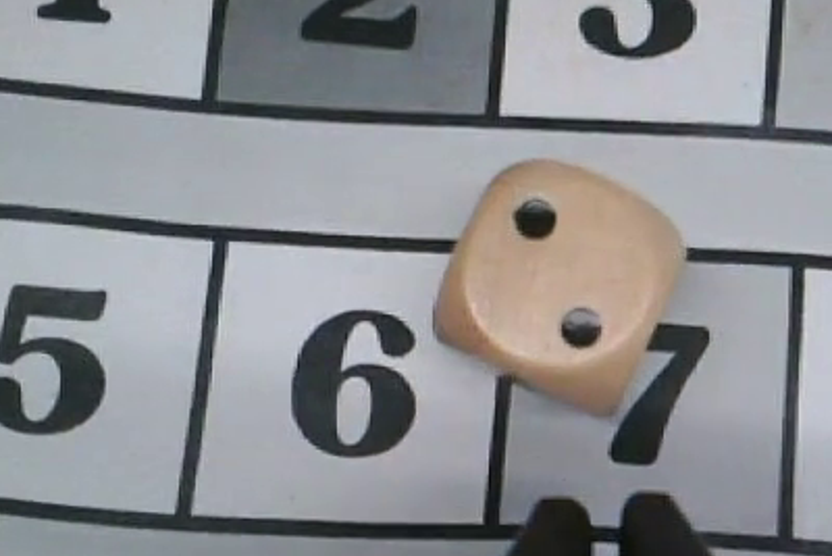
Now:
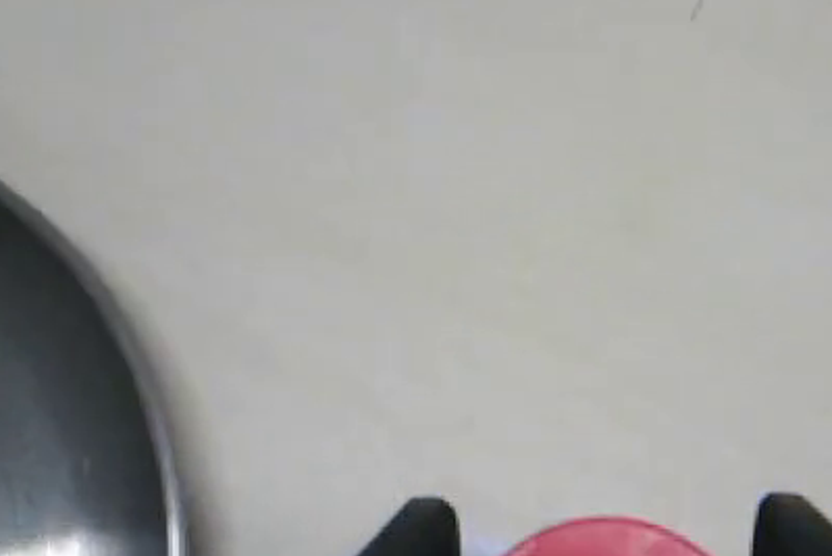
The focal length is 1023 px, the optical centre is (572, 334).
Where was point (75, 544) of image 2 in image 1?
out of view
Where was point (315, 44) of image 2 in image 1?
out of view
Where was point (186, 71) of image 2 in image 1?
out of view
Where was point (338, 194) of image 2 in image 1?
out of view
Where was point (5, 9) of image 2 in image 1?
out of view
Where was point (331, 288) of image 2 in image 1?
out of view
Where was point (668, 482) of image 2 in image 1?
out of view
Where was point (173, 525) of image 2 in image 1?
out of view
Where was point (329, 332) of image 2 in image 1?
out of view
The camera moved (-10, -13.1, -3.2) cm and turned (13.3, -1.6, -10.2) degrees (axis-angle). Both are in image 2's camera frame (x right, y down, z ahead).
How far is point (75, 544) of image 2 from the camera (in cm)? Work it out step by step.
Same point in image 1: out of view, so can't triangulate
Depth ≈ 22.6 cm
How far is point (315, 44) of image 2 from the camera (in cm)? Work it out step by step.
Same point in image 1: out of view, so can't triangulate
Depth ≈ 26.9 cm
